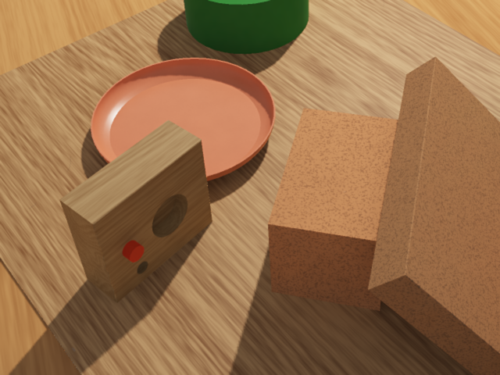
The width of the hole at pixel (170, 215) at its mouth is 3.0 centimeters.
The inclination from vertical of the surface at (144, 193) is 0 degrees.
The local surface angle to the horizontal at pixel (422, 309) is 90 degrees.
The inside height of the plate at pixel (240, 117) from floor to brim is 1.2 centimeters.
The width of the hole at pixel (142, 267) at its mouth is 0.9 centimeters.
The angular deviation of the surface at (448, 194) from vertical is 45 degrees.
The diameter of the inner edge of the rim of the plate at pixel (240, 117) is 13.4 centimeters.
